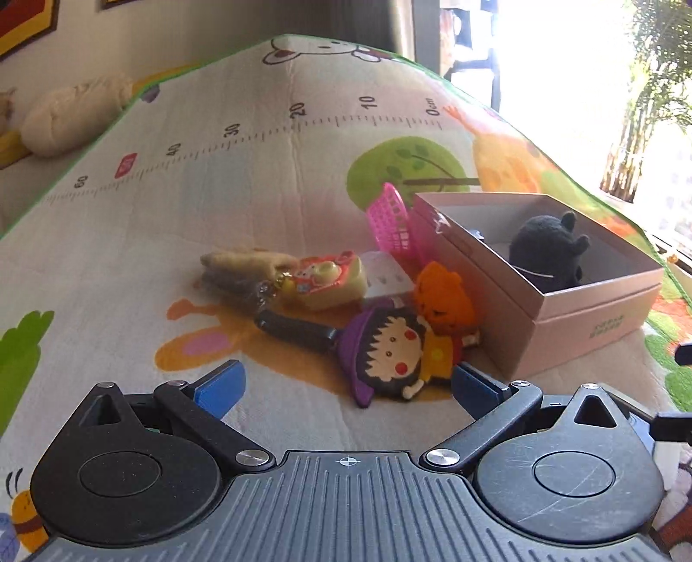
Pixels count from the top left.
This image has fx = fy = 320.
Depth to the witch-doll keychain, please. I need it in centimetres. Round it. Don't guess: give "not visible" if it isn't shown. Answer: 21 centimeters.
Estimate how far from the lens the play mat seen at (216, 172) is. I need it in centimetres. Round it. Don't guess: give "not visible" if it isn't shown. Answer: 38 centimeters.
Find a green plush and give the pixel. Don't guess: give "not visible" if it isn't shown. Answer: not visible
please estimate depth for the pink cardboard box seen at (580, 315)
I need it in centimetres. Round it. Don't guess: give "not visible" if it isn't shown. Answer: 17 centimeters.
